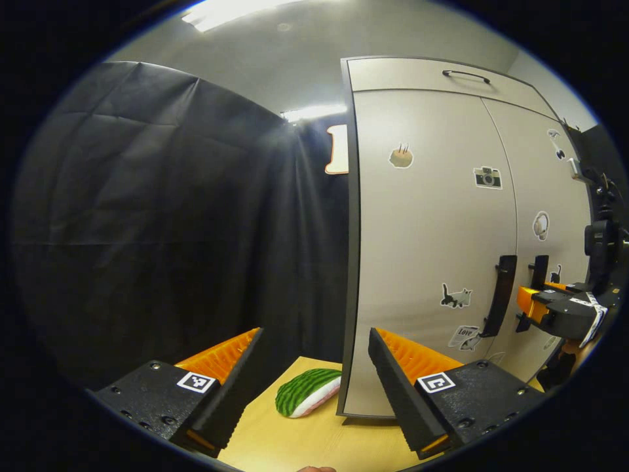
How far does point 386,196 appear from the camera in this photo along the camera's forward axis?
278 mm

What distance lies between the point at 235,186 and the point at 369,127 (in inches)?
21.80

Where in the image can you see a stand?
(601,236)

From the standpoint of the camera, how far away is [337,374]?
1.886 feet

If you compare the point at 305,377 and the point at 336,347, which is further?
the point at 336,347

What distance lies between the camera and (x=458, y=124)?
0.759 ft

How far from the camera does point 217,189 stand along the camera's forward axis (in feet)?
2.05

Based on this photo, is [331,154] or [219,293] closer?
[219,293]

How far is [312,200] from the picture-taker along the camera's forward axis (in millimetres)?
1006

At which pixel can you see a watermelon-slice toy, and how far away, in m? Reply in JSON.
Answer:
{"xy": [306, 391], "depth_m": 0.482}

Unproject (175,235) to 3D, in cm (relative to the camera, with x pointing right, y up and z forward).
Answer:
(-38.8, 0.4, 49.2)

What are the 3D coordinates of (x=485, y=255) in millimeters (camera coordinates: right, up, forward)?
(247, -31, 227)

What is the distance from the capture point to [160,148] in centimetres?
42.1

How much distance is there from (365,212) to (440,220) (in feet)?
0.36

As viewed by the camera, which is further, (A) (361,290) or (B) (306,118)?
(B) (306,118)

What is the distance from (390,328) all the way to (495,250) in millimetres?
210

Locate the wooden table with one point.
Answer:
(286, 446)

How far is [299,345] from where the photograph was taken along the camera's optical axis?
39.77 inches

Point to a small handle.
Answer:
(466, 75)

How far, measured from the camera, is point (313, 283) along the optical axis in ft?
3.35

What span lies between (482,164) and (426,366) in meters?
0.32
